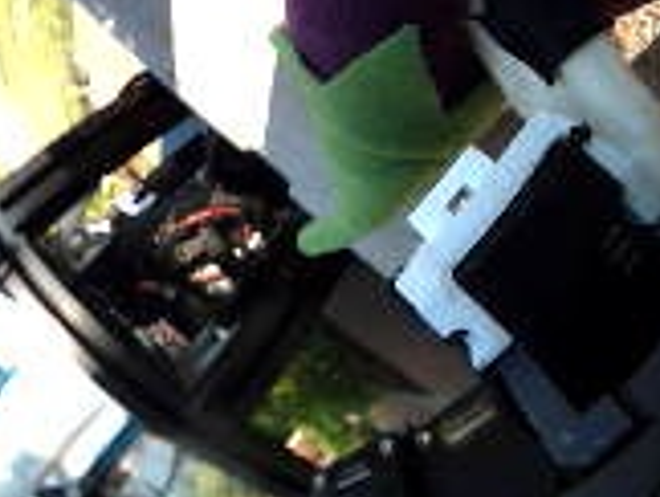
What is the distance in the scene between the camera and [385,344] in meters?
1.786

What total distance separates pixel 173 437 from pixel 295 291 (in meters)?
0.177

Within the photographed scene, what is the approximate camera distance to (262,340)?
25.9cm

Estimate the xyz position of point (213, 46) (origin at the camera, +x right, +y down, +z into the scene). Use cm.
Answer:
(-6.0, -10.3, 13.1)

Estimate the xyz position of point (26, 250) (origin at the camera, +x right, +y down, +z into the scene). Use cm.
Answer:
(-27.1, 1.9, 20.5)

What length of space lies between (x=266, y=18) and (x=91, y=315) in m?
0.277

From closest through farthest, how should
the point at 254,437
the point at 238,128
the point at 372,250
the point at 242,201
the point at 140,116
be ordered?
the point at 238,128 → the point at 372,250 → the point at 140,116 → the point at 254,437 → the point at 242,201

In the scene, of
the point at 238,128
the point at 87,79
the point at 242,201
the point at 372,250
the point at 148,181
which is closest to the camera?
the point at 238,128

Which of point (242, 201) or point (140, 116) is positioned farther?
point (242, 201)

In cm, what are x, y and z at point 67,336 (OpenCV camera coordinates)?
(-22.3, 9.0, 21.6)

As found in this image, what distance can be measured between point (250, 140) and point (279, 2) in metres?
0.096

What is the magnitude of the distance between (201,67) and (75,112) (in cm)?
260.4

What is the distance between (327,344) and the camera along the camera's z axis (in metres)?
2.195

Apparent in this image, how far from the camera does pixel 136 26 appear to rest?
14.3 centimetres

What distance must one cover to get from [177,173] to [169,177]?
0.058ft

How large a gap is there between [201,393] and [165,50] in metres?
0.253

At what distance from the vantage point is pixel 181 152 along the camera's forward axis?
48.3 centimetres

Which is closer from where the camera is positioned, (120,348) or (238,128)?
(238,128)

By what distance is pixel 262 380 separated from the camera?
254 mm

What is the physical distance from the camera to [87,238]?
36.1 cm

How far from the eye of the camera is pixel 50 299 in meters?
0.212

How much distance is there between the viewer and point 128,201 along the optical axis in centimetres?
42.7
